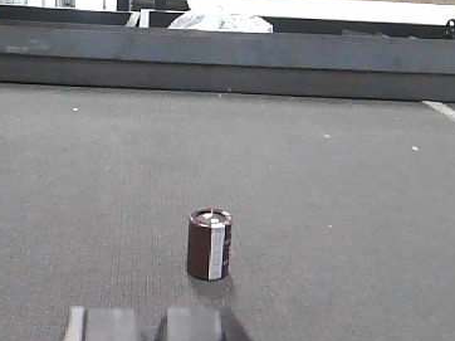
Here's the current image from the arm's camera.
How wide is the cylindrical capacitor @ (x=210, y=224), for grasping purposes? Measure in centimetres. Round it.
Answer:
3 centimetres
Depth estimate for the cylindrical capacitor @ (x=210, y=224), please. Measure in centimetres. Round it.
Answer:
41 centimetres
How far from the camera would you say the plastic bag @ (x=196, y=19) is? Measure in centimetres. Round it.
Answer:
155 centimetres
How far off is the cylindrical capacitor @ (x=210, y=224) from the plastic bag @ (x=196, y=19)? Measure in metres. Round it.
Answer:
1.22 metres
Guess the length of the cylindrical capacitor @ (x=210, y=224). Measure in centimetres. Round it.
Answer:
5 centimetres
